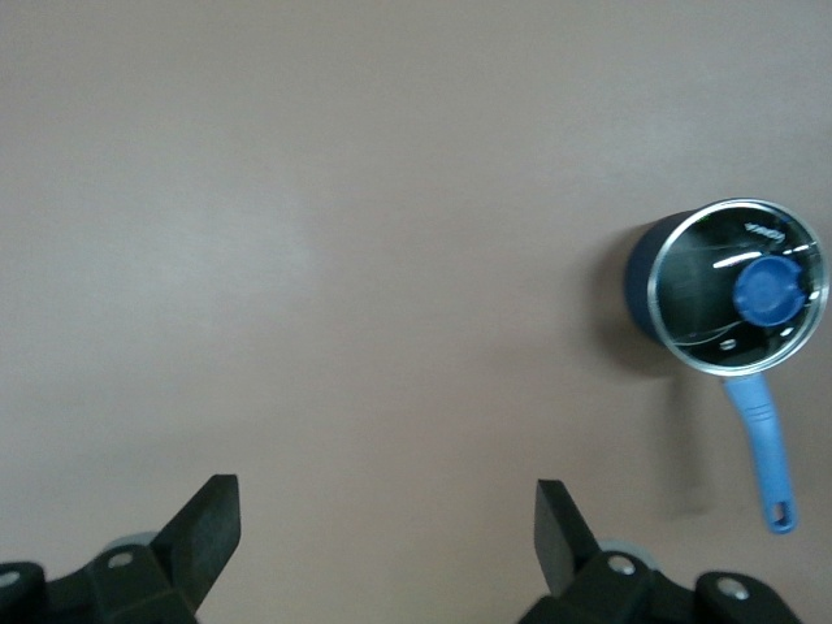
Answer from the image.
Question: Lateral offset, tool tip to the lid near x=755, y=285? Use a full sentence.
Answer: To be in line with the lid near x=755, y=285, the fingertips should slide 0.309 metres to the right.

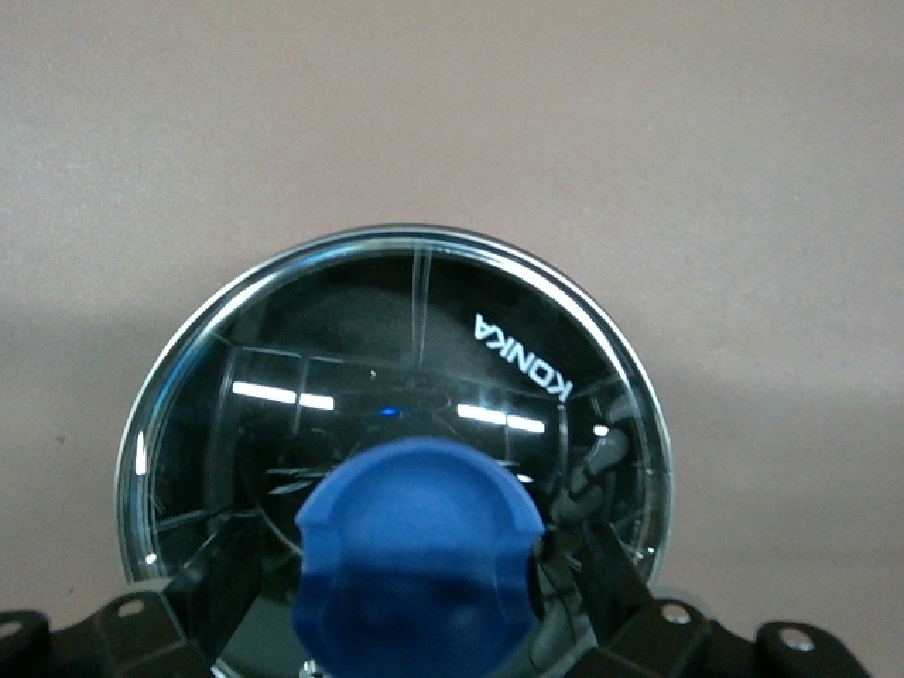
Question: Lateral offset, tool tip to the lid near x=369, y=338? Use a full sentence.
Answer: To be in line with the lid near x=369, y=338, the fingertips should slide 0.018 metres to the left.

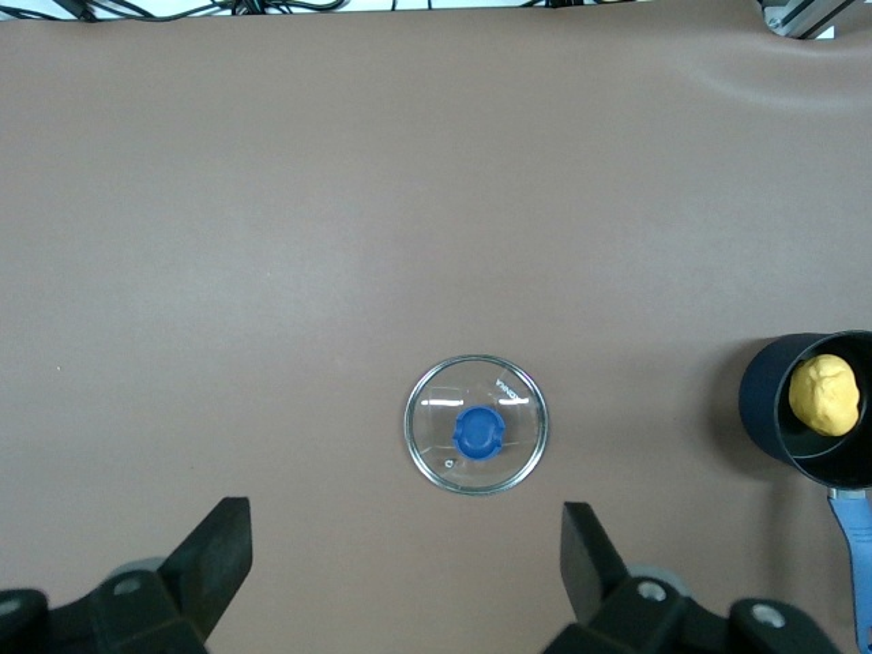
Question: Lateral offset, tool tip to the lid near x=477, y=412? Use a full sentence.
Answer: To be in line with the lid near x=477, y=412, the fingertips should slide 0.052 metres to the right.

